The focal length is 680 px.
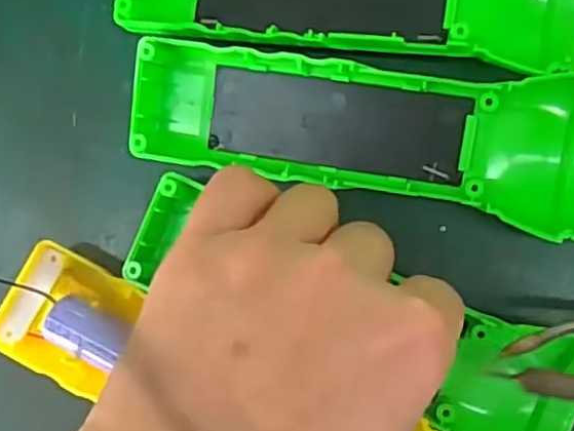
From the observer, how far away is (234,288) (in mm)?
159

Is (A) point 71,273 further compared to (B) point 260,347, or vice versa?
(A) point 71,273

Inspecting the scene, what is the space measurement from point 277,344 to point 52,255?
0.442ft

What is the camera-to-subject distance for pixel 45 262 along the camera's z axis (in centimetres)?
25.3

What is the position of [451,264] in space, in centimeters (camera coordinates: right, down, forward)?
(5.9, 1.7, 23.7)

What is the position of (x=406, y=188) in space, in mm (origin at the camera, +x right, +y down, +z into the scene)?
(40, -9, 225)

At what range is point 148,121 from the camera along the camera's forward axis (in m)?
0.251

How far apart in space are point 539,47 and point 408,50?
4.7cm

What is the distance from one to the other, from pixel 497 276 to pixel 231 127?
10.9 cm

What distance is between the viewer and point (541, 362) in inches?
8.76

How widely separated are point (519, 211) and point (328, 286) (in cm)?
9.7

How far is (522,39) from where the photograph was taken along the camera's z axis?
0.230 meters

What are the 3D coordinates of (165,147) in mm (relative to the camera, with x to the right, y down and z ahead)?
(-43, -24, 248)

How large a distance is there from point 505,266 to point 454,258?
18 mm

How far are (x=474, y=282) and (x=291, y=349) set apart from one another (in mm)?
111

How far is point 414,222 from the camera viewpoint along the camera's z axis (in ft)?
0.780

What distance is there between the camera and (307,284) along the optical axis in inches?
6.17

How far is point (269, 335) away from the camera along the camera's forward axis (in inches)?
5.91

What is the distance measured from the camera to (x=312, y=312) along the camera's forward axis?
0.495 ft

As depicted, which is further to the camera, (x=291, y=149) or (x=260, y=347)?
(x=291, y=149)
